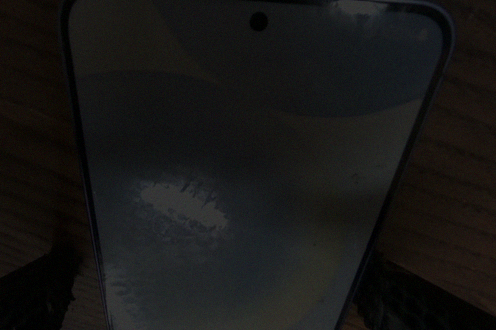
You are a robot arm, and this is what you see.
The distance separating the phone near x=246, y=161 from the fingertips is 4.1 cm.
